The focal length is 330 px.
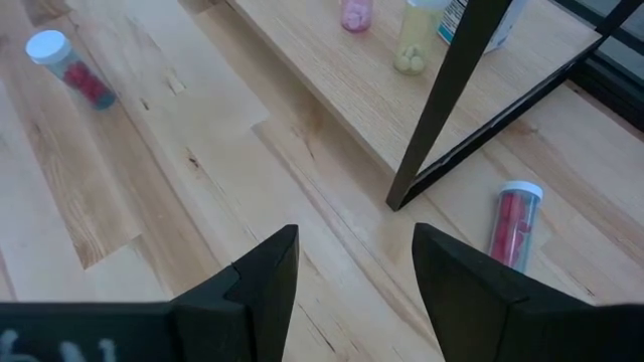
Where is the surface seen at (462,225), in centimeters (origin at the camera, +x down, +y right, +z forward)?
(3.1, 9.8, 23.3)

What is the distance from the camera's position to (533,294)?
61 millimetres

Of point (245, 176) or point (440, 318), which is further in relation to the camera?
point (245, 176)

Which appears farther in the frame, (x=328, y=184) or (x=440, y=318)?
(x=328, y=184)

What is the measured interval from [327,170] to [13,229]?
237mm

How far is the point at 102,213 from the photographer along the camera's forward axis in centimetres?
24.2

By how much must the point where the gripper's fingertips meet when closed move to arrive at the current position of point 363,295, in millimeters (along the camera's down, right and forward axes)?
(56, 14, 106)

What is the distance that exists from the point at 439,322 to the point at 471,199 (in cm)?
17.6

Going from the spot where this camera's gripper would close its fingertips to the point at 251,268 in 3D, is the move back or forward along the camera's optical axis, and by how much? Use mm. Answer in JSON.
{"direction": "back", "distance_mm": 37}

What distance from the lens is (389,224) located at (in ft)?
0.768

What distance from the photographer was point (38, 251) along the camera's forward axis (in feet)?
0.759

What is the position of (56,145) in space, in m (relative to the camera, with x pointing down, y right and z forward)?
(-0.031, -0.223, 0.267)

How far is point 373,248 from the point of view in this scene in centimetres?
22.7

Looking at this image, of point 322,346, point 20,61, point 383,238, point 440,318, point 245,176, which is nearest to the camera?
point 440,318

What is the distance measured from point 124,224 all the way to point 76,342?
0.236 m

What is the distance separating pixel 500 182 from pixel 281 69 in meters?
0.206

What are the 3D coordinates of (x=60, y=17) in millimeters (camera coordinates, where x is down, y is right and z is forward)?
(-168, -270, 327)

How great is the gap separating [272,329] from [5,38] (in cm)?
42.5

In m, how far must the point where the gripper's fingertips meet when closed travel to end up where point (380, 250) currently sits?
0.124

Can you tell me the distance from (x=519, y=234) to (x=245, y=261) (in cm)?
20.4

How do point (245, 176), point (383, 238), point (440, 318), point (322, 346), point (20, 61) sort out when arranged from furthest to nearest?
point (20, 61), point (245, 176), point (383, 238), point (322, 346), point (440, 318)

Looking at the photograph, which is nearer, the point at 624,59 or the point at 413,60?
the point at 413,60

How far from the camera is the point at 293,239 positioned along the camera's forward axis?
92 millimetres

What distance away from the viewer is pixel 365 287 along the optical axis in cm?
21.7

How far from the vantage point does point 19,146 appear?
0.267 meters

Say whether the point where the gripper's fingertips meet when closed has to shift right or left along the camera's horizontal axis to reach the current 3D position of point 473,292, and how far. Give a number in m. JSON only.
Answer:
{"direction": "right", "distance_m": 0.021}

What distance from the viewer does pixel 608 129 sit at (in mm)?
261
